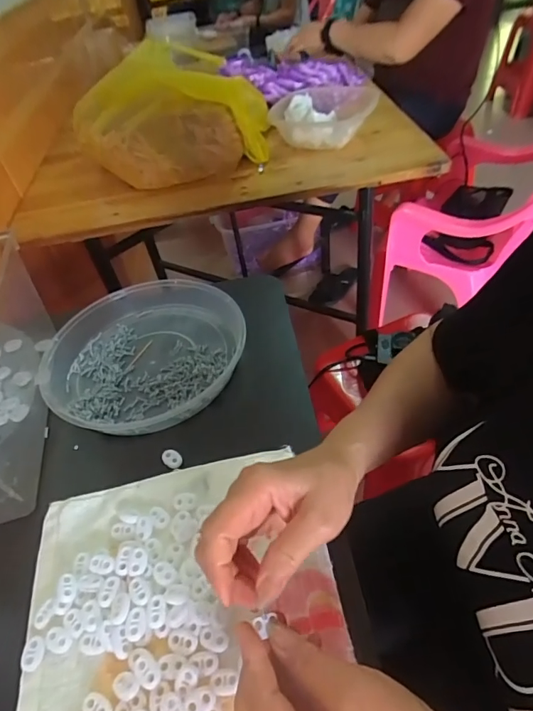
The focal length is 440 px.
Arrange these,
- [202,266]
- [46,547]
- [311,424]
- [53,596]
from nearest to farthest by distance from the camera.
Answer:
[53,596], [46,547], [311,424], [202,266]

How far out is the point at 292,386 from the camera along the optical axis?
51.9 centimetres

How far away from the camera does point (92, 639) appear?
33.0 cm

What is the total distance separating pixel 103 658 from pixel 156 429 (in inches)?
7.97

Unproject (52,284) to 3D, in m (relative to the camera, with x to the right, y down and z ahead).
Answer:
(-0.682, -0.225, 1.405)

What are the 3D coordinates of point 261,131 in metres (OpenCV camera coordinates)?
(-0.012, -0.500, 0.987)

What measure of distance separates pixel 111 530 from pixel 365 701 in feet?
0.825

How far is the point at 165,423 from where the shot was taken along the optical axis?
0.469 meters

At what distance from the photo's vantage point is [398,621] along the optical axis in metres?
0.474

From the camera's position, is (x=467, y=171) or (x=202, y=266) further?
(x=202, y=266)

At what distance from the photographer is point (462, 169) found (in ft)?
4.786

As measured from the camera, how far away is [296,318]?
1.735m

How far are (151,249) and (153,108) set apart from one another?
0.786m

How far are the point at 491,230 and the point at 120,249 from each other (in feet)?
3.081

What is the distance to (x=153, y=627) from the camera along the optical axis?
328 millimetres

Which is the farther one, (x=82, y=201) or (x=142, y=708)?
(x=82, y=201)

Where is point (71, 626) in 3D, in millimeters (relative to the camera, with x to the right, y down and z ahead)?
(-150, 208, 339)

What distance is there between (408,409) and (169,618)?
261 mm

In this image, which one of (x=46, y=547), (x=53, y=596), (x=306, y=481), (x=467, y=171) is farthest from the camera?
(x=467, y=171)

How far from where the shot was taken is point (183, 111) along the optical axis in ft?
2.919

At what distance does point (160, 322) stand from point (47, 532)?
28.6cm

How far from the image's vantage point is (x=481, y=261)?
4.351ft

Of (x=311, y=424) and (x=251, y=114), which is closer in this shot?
(x=311, y=424)
